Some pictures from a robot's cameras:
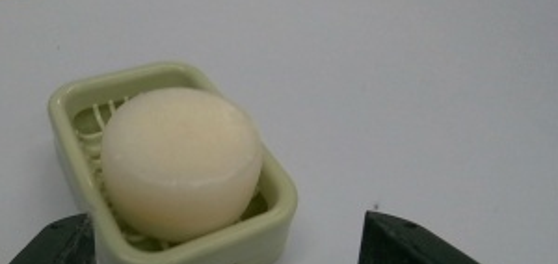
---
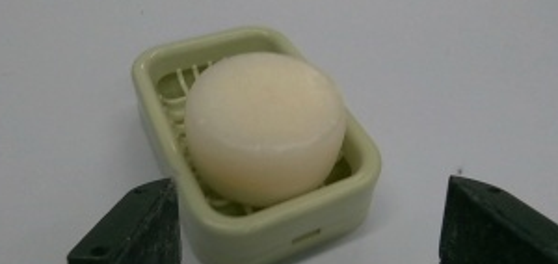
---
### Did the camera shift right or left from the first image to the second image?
Left.

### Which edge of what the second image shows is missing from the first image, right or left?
Left.

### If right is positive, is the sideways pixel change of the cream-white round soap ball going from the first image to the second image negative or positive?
Positive.

